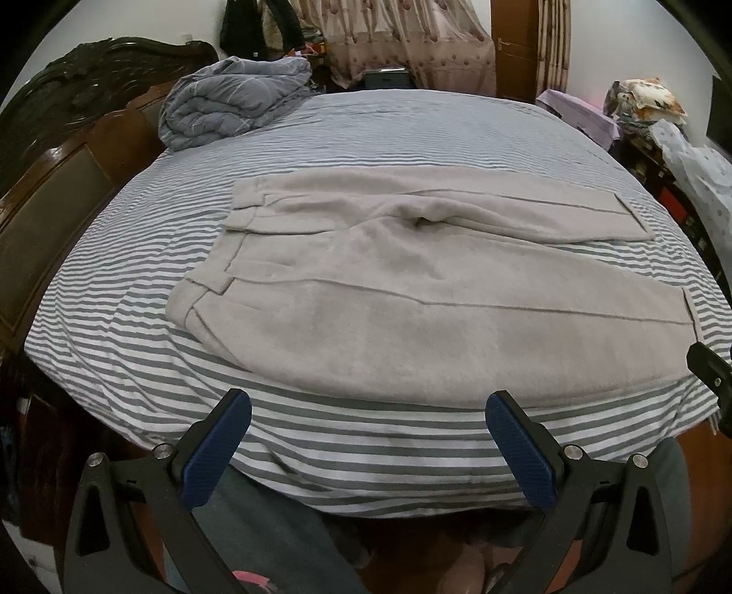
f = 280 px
Of point column 419, row 148 and point column 306, row 178, the one in front from the camera's view is point column 306, row 178.
The 3D distance between point column 365, row 111 and point column 359, row 231 comes to 0.722 meters.
The depth of point column 365, row 111 is 0.791 meters.
Comparing point column 364, row 440 and point column 271, row 315, the smaller distance from the camera belongs to point column 364, row 440.
In camera coordinates, point column 359, row 231 has a depth of 0.357 meters.
Relative to the camera, point column 217, row 142 sits at a depth of 0.772 meters.
